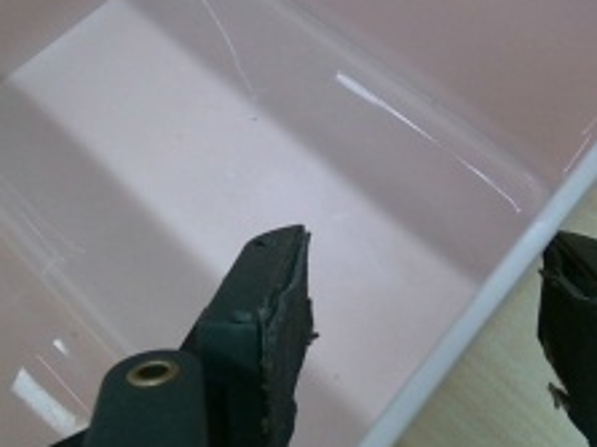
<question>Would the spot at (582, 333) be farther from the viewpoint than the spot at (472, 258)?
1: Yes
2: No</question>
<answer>2</answer>
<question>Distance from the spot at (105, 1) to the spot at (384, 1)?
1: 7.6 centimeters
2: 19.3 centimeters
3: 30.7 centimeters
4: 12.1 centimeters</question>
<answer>4</answer>
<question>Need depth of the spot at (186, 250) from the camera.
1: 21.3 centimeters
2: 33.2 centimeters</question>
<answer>1</answer>
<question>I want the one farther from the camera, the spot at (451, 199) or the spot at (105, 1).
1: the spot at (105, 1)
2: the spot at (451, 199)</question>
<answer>1</answer>
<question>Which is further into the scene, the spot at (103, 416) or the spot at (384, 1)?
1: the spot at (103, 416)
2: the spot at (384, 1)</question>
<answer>2</answer>
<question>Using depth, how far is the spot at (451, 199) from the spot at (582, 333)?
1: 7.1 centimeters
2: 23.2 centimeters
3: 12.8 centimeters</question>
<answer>3</answer>
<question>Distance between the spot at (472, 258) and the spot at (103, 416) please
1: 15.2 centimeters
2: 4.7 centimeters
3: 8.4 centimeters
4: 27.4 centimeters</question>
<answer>1</answer>
